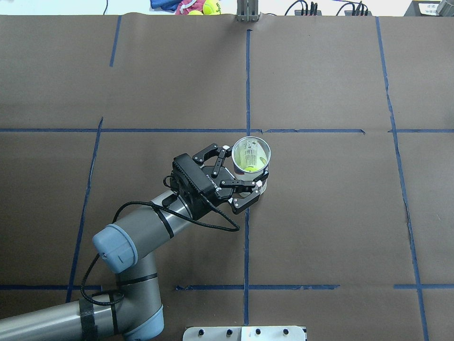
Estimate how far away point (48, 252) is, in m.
0.776
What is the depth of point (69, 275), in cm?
76.0
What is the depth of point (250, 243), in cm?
79.0
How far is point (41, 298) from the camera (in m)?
0.737
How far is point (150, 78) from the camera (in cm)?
95.3
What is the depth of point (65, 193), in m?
0.828
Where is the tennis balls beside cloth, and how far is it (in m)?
(210, 7), 1.113 m
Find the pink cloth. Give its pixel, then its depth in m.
(184, 7), 1.158 m
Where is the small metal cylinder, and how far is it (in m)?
(447, 7), 1.075 m
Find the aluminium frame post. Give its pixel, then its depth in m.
(247, 10), 0.992 m
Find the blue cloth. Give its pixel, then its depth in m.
(170, 6), 1.176 m
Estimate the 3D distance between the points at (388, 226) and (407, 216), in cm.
5.6
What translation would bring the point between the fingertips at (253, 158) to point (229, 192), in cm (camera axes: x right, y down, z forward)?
-4.4, 6.5, -5.9
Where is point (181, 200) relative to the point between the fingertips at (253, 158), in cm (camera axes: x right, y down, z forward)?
-12.4, 7.6, -10.4
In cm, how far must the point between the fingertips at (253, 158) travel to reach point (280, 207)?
19.6
